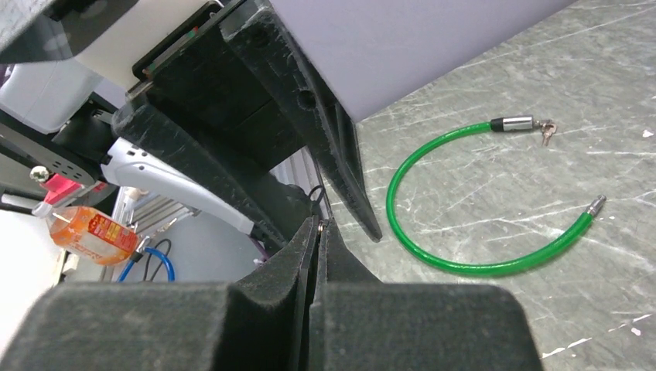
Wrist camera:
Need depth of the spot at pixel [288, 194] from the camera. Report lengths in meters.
Roughly 0.196 meters from the viewpoint.
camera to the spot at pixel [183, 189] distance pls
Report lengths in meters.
Its depth is about 0.414 meters.
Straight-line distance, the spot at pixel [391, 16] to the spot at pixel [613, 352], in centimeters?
approx 58.0 centimeters
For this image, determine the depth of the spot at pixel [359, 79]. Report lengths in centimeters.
That's 68.2 centimeters.
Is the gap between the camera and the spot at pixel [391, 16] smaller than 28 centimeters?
no
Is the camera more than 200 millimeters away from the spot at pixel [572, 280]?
yes
